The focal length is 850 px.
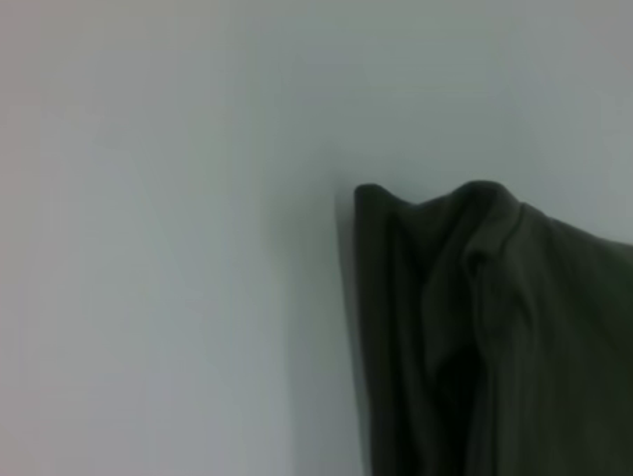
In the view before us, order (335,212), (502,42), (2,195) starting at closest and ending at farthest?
(2,195) → (335,212) → (502,42)

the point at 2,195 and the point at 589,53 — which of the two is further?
the point at 589,53

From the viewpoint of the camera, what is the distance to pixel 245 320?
0.223 metres

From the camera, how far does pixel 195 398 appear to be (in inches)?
8.16

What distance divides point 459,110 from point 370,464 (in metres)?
0.135

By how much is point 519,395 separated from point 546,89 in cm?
14.1

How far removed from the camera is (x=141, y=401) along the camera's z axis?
0.201 metres

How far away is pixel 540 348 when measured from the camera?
0.794 feet

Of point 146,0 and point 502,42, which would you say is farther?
point 502,42

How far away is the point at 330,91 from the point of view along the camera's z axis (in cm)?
27.4

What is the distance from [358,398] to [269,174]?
0.229 ft

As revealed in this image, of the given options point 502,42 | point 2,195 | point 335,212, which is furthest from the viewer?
point 502,42

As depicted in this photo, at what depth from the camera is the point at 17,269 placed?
20.0 cm

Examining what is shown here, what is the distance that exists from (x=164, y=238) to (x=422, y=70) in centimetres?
12.4

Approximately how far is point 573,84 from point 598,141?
2.6 cm

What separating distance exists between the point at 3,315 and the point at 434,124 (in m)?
0.157

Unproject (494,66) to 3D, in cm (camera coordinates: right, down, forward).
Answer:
(6.6, -6.3, 31.9)

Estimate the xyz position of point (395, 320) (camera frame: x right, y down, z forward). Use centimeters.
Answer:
(2.2, 2.3, 23.5)

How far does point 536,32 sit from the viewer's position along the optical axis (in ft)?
1.117

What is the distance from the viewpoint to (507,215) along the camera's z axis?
24.1 cm

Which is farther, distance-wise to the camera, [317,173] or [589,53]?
[589,53]

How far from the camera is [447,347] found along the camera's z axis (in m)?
0.228

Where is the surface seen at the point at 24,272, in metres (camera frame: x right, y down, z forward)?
(-0.069, 0.008, 0.200)
